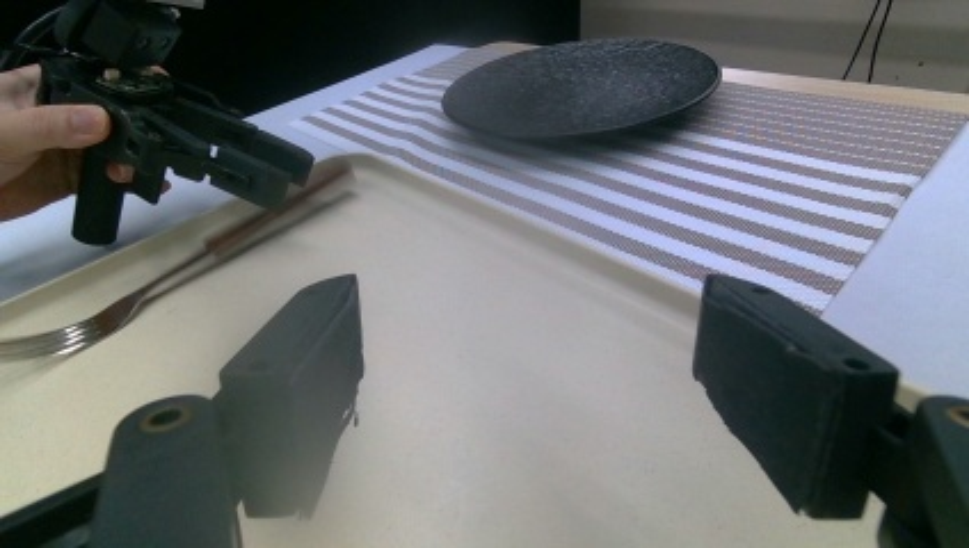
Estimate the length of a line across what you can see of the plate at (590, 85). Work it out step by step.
Physical size ~ 20.1 cm
Edges: (442, 105), (718, 71)
Size in the image = sqrt((718 - 442)**2 + (105 - 71)**2) = 278 px
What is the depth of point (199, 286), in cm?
27.0
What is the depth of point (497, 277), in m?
0.236
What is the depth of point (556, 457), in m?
0.160
